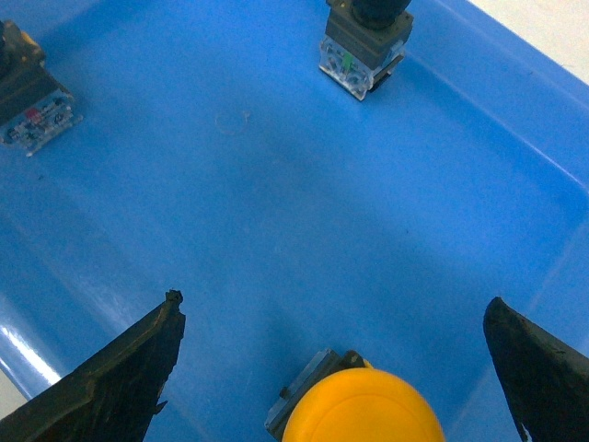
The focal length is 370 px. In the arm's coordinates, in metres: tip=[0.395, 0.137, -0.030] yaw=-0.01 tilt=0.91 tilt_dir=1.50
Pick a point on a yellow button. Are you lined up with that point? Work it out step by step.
Yellow button: pixel (354, 413)
Where the gripper would land if lowered vertically: (309, 337)
Error right in the image ≈ 0.003 m
Error up in the image ≈ -0.024 m
Image right, in the arm's axes = (cos(yaw), sin(yaw)) = (cos(-0.01), sin(-0.01)) = (1.000, -0.010)
Image up, in the arm's axes = (-sin(yaw), cos(yaw)) = (0.010, 1.000)
Move = error right × image right + error up × image up = 0.003 × (1.000, -0.010) + (-0.024) × (0.010, 1.000) = (0.003, -0.024) m
Target = tip + move = (0.395, 0.137) + (0.003, -0.024) = (0.398, 0.113) m
Distance to move = √(0.003² + (-0.024)²) = 0.024 m
Lined up (within 0.02 m)? 0.024 ≥ 0.02, so no
